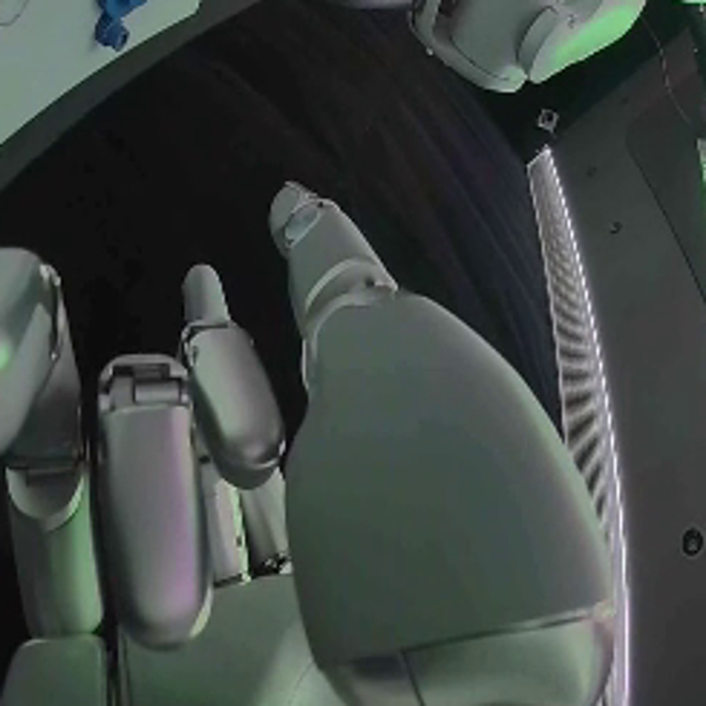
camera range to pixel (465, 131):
1917 millimetres.
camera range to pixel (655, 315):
1364 millimetres.
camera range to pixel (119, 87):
307 millimetres.
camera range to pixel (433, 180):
1323 millimetres.
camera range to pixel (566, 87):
2332 millimetres.
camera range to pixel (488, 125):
2405 millimetres.
